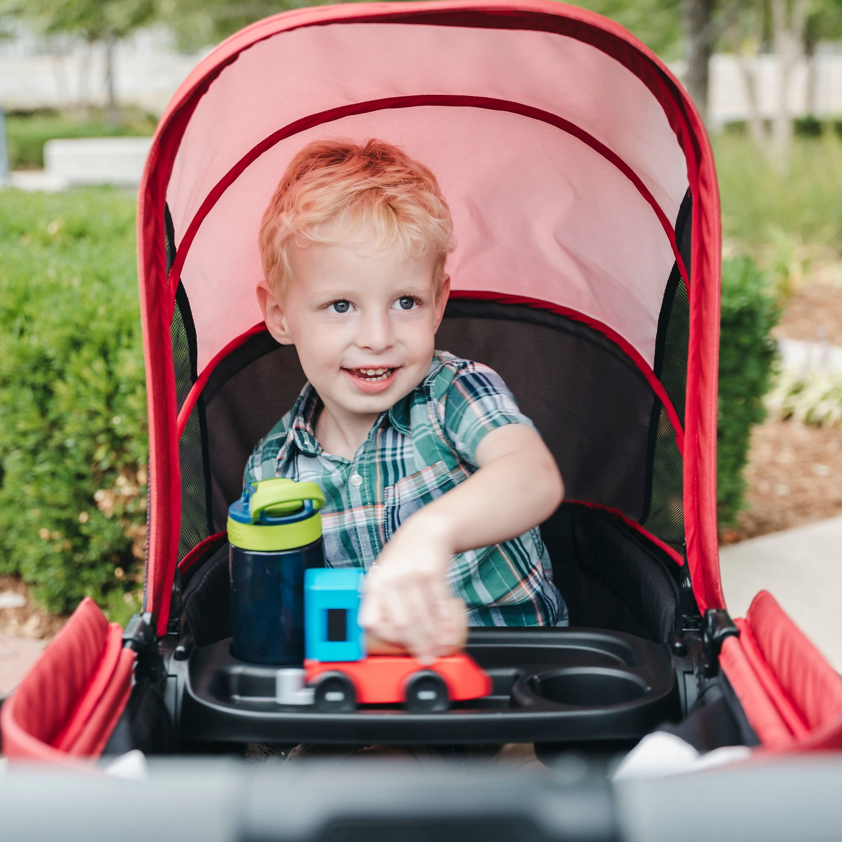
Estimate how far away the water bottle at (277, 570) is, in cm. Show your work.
Edges: (275, 477), (275, 665)
Physical size ≈ 28.9 cm
Apparent size = 665 − 477 = 188 px
Focal length ≈ 920 px
Distance = focal length × physical size ÷ apparent size = 920 × 28.9 ÷ 188 = 141.4 cm
